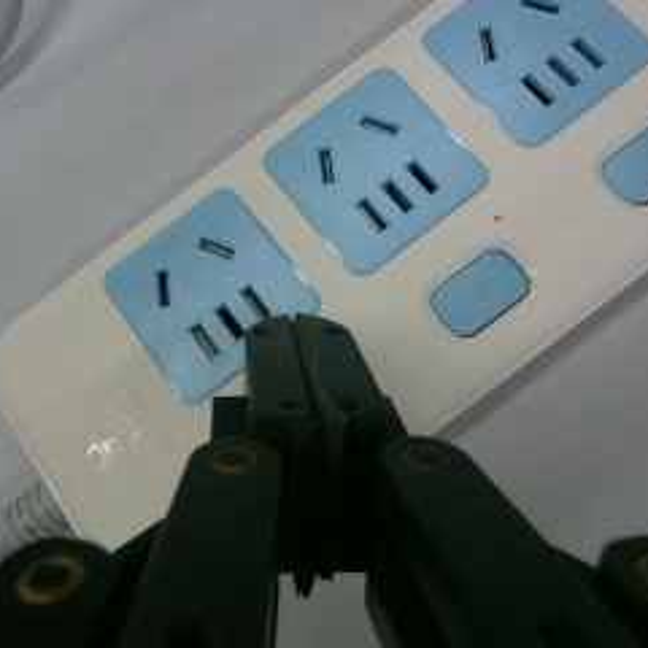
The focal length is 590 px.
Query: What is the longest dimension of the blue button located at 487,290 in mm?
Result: ~18mm
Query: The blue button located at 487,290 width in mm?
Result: ~11mm
